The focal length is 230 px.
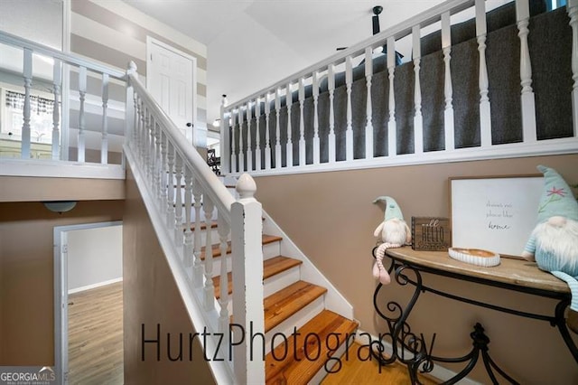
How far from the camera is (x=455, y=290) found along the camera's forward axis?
131 centimetres

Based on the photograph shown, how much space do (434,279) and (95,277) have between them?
17.9ft

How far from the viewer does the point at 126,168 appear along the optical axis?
186 cm

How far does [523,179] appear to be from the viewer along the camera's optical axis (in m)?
1.08

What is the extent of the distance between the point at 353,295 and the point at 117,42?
3.86 meters

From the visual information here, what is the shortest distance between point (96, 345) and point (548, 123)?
4.46 meters

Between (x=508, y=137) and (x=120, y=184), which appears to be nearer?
(x=508, y=137)

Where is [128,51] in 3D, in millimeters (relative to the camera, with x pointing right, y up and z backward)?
(-2049, 1795, -2889)

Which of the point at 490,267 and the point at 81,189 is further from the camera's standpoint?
the point at 81,189

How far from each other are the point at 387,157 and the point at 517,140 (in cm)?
62

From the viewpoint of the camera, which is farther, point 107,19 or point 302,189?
point 107,19

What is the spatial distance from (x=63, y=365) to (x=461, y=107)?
355cm

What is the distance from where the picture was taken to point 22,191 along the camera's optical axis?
143 centimetres

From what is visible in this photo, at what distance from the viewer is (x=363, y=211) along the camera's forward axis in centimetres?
166

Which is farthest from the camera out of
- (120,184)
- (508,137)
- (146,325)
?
(120,184)

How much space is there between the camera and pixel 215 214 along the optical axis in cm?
225

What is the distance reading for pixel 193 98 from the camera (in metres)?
3.50

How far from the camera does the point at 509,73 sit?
3.75ft

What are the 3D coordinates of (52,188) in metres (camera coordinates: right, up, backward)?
(-1.61, 0.03, -1.54)

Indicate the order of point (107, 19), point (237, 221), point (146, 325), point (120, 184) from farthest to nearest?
point (107, 19)
point (120, 184)
point (146, 325)
point (237, 221)

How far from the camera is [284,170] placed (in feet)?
7.12

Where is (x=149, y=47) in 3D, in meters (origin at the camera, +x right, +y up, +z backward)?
(-1.87, 1.94, -3.03)

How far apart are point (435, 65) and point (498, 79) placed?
12.8 inches
